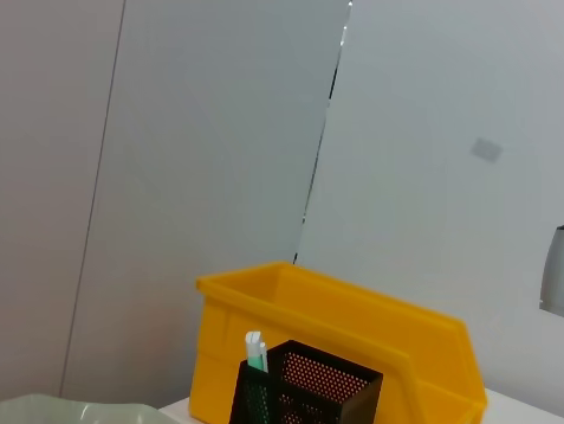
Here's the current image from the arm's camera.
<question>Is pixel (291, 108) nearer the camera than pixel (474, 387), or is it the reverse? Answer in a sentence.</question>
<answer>Pixel (474, 387) is nearer.</answer>
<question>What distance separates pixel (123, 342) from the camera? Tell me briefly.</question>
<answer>About 63 centimeters.</answer>
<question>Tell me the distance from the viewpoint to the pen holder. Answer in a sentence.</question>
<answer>The depth is 42 centimeters.</answer>
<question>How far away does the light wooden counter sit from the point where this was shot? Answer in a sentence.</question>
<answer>This image doesn't seem to have a light wooden counter in it.</answer>
